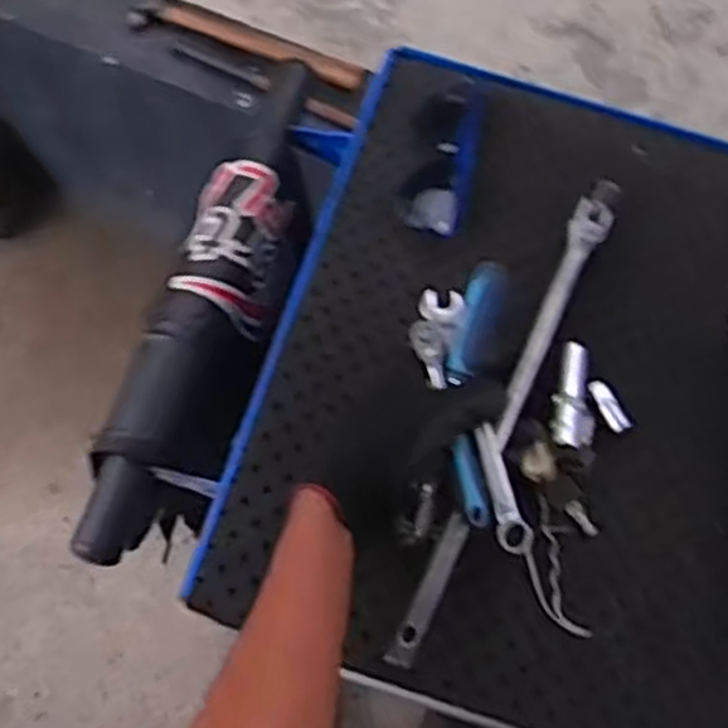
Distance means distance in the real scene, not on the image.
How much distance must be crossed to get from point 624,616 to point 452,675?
0.121 metres

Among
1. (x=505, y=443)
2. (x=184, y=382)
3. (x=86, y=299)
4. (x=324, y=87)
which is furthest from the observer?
(x=86, y=299)

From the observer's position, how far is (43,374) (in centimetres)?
158.5

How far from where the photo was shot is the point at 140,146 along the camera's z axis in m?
1.416

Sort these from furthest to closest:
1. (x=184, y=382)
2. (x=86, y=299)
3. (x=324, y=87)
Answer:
(x=86, y=299), (x=324, y=87), (x=184, y=382)

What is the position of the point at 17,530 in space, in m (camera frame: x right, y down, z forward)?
(-0.567, 0.264, 1.545)

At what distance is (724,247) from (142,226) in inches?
44.86

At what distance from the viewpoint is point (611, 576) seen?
24.72 inches

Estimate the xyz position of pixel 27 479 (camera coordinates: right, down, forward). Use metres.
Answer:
(-0.561, 0.183, 1.562)

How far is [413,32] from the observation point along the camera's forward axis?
1922 mm

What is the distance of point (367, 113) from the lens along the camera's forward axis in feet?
2.367

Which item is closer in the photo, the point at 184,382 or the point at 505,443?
the point at 505,443

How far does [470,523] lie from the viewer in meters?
0.589

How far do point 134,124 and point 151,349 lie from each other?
0.793 m

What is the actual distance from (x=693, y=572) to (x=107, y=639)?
1.119m

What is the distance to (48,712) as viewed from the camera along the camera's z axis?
1467 mm

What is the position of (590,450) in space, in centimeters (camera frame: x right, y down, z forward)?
(15.7, 5.7, 63.9)

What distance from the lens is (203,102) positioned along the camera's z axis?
1.218 metres

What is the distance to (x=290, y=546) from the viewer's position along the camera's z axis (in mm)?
507

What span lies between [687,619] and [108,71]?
40.33 inches

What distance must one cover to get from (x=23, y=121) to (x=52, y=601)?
0.778 m

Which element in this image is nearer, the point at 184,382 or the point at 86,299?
the point at 184,382
